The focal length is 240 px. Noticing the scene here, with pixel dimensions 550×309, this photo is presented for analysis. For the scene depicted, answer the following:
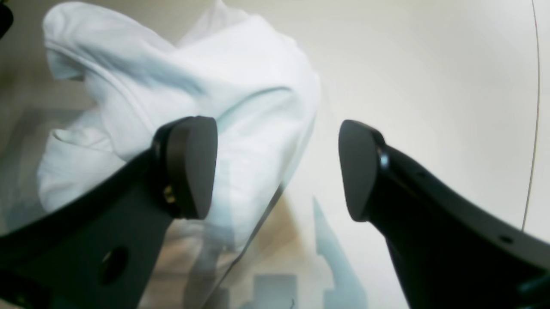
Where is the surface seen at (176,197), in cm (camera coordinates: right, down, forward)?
(-3.4, 1.5, 8.0)

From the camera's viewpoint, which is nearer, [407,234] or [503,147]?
[407,234]

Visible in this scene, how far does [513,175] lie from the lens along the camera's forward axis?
0.186m

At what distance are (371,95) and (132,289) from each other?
229 millimetres

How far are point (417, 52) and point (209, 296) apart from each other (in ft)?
0.980

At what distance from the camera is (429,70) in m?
0.224

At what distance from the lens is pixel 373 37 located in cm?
24.4

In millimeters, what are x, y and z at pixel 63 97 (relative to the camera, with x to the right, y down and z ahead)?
(-278, -75, 305)

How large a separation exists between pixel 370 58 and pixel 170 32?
24.6cm

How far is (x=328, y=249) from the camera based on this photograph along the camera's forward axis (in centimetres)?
19.5

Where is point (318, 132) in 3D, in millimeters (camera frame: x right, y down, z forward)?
(41, -21, 225)

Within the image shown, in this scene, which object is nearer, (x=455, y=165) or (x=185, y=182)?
(x=185, y=182)

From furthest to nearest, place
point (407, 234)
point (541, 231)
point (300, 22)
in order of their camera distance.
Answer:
point (300, 22) → point (541, 231) → point (407, 234)

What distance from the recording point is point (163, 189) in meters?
0.078

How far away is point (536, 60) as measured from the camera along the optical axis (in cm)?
20.8

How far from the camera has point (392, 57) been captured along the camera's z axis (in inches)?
9.22

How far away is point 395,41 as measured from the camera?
0.784 ft

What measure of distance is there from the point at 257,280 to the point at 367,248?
95mm

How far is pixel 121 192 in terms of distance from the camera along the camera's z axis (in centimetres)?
6.1

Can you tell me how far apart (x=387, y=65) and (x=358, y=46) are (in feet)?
0.120

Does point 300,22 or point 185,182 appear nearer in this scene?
point 185,182

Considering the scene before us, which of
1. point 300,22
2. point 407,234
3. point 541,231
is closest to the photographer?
point 407,234

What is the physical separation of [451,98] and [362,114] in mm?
80
